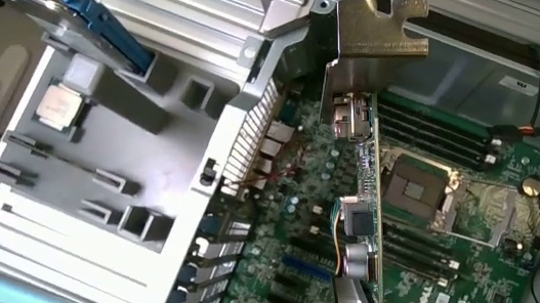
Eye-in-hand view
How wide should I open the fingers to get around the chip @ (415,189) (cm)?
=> 5.8
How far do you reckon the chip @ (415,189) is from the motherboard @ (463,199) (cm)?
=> 5.1
